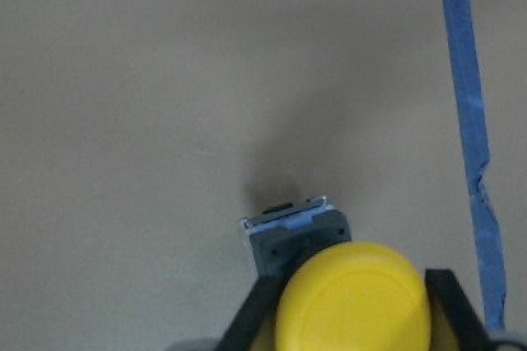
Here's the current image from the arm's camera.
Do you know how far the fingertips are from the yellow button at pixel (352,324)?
21 mm

